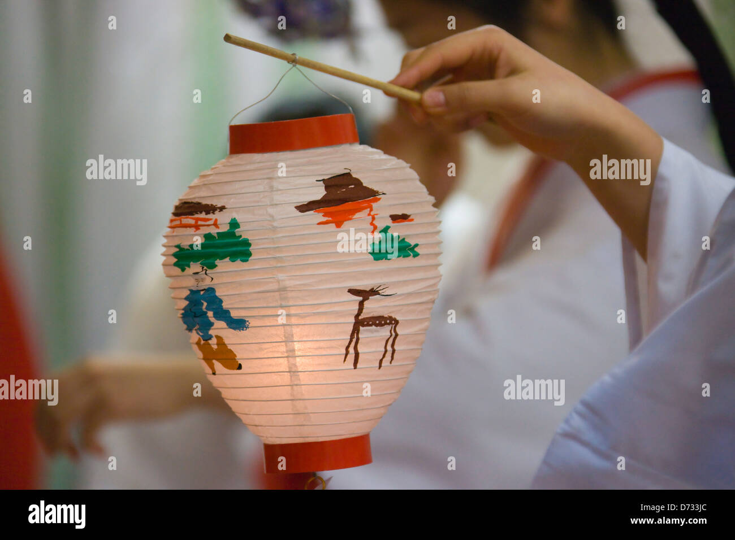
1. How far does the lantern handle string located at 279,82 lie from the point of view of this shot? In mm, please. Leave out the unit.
799
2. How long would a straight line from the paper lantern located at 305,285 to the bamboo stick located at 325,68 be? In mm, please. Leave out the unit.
188
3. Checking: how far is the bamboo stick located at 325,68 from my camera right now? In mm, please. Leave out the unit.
828
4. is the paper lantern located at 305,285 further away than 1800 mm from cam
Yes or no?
No
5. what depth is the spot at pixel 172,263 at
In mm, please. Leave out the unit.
795
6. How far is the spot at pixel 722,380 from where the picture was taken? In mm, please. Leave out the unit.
874
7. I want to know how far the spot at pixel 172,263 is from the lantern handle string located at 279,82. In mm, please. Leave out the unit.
163
